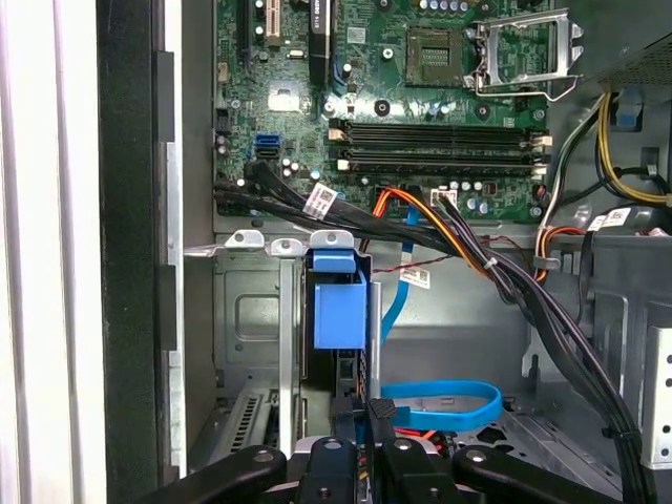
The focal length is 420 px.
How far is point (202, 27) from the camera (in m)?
0.269
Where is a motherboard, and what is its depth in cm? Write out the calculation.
Location: (351, 93)
Edges: (214, 111), (545, 111)
Span in the image = 545 - 214 = 331 px
True span ~ 24.3 cm
Depth = focal length * true span / span in the image = 420 * 24.3 / 331 = 30.8 cm
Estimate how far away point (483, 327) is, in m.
0.337
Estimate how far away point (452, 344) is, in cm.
33.7
